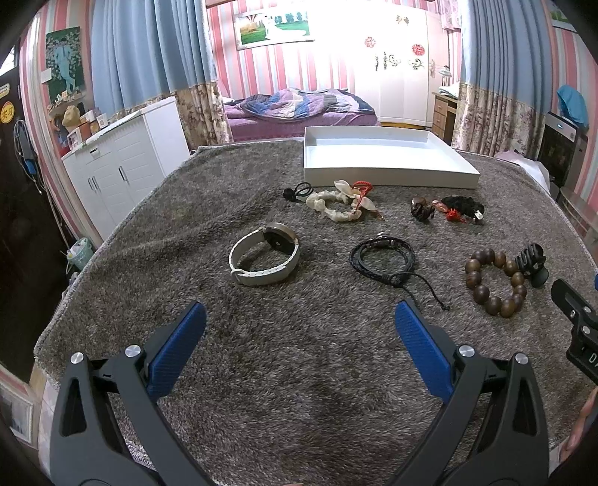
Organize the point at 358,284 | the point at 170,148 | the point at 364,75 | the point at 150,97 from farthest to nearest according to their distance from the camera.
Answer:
the point at 364,75 → the point at 150,97 → the point at 170,148 → the point at 358,284

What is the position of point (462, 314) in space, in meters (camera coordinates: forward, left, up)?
(0.177, -0.161, -0.074)

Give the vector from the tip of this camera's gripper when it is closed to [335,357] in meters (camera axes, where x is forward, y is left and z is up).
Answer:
(0.037, -0.030, -0.061)

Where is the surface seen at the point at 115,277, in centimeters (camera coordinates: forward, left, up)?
(25.7, 26.9, -5.7)

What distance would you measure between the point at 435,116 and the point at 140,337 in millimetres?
3574

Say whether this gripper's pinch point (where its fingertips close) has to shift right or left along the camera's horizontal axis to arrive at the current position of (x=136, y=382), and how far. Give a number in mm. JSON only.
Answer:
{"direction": "left", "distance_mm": 51}

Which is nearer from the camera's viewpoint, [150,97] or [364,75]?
[150,97]

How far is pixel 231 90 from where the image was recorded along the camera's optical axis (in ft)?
11.335

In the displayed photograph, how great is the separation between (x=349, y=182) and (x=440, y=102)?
308.8 centimetres

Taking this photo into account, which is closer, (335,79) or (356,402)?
(356,402)

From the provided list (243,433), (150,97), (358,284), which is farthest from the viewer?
(150,97)

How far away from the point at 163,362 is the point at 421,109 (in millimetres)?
4100

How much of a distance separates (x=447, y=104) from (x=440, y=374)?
10.509 ft

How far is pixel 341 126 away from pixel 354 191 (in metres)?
0.298

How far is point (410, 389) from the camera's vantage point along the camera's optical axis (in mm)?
136

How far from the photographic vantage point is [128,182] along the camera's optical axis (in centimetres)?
107.5

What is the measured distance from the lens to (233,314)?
0.671 ft

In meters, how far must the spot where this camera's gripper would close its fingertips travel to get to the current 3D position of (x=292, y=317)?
0.077

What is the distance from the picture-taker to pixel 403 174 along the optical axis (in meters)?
0.337

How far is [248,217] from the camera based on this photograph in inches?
12.27

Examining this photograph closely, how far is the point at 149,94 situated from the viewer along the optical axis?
3.838ft

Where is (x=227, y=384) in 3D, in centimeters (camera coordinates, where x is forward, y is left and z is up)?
(15.3, 5.7, -11.7)

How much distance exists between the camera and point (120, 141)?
2.986 feet

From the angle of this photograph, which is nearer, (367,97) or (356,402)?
(356,402)

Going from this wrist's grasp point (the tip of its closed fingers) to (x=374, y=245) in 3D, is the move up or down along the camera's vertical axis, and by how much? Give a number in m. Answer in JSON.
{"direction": "up", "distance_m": 0.027}

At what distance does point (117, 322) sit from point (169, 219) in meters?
0.189

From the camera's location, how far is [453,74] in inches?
82.69
